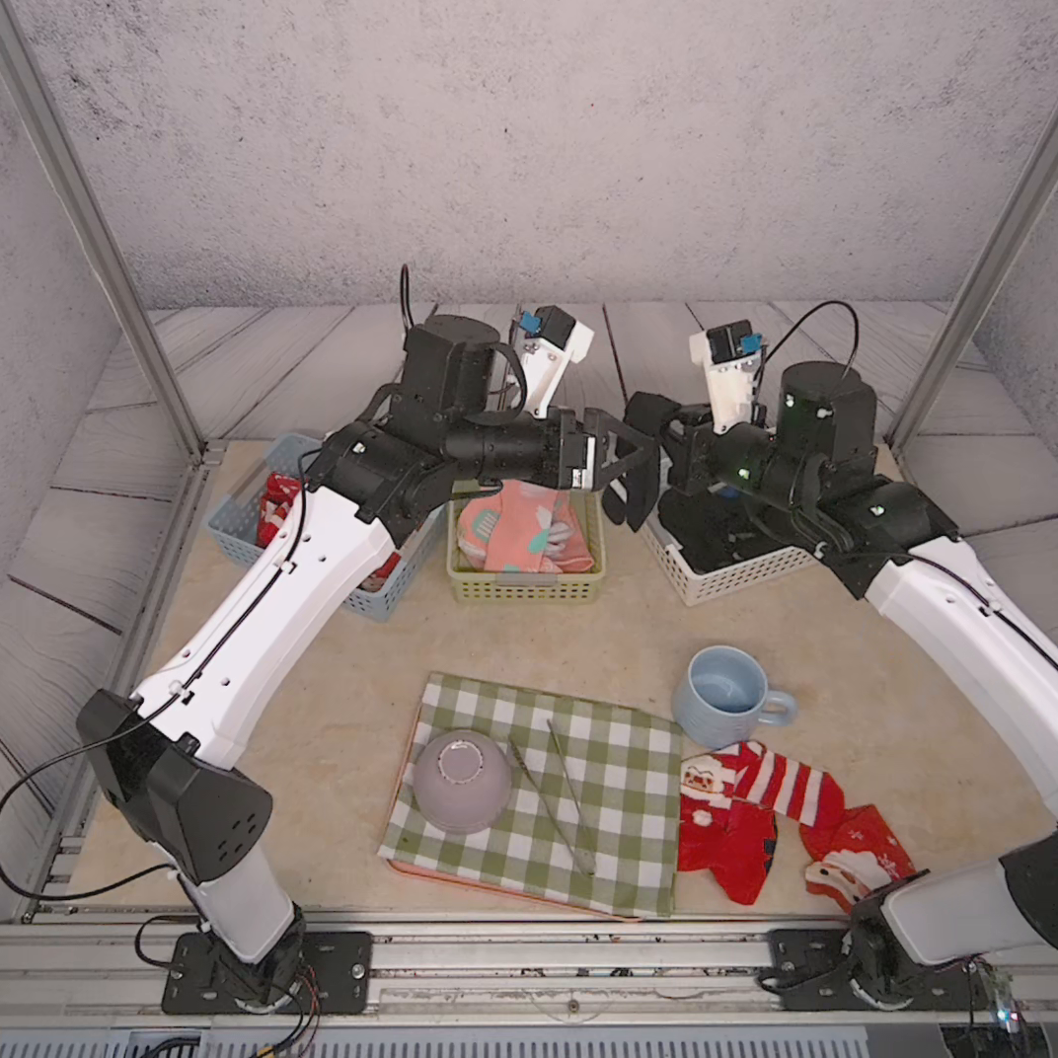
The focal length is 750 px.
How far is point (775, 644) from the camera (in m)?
0.994
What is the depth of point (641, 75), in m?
0.853
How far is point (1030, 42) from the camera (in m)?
0.828
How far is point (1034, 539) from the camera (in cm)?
96.2
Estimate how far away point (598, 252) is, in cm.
102.1
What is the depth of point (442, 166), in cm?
93.3
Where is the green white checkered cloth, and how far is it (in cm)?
(591, 818), 84.1 cm
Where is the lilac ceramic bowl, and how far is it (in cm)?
(463, 777), 81.0 cm
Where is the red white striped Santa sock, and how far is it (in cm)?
(763, 778), 86.9 cm
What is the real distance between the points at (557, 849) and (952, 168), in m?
0.949
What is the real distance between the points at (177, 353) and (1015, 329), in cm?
119.0
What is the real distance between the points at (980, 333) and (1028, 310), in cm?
9.8
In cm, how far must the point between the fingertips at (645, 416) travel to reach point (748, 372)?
13.2
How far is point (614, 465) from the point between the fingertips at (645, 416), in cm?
15.3
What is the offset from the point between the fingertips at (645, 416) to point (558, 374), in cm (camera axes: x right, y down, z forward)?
-9.7, -2.0, -13.7
